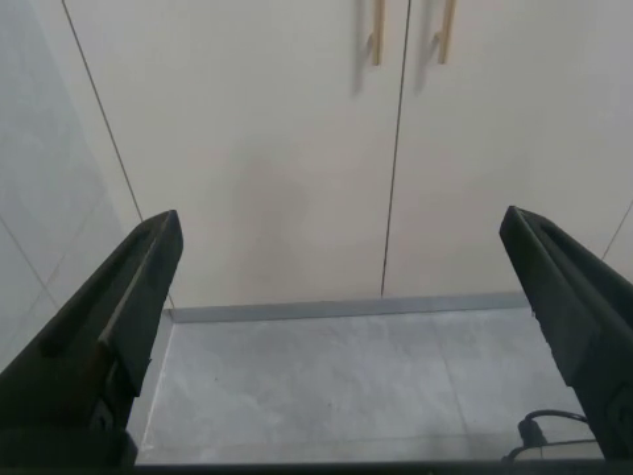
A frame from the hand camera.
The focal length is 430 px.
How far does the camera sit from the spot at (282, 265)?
I'd say 757 millimetres.
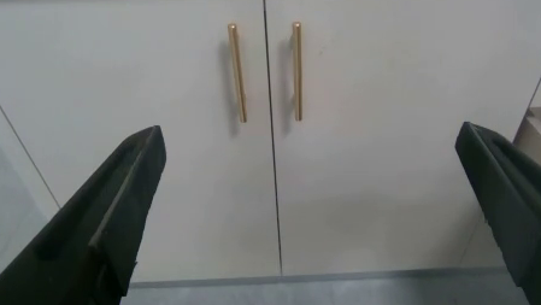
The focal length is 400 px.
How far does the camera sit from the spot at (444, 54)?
I'd say 542 millimetres.
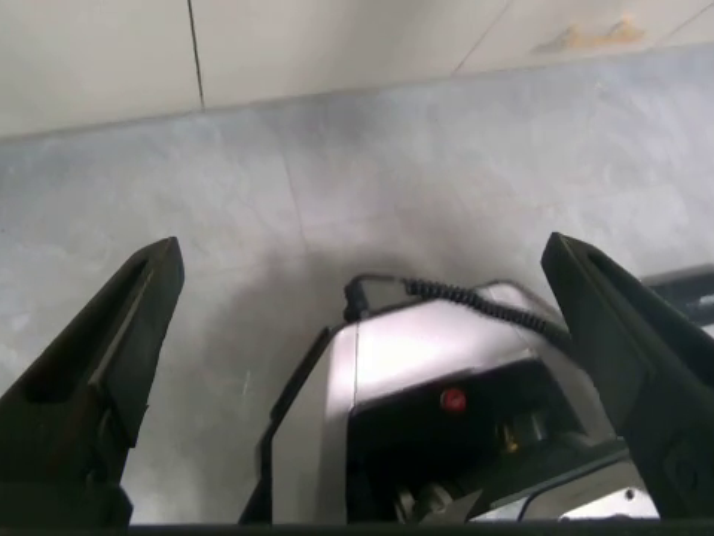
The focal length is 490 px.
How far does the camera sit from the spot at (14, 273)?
I'd say 679 millimetres.
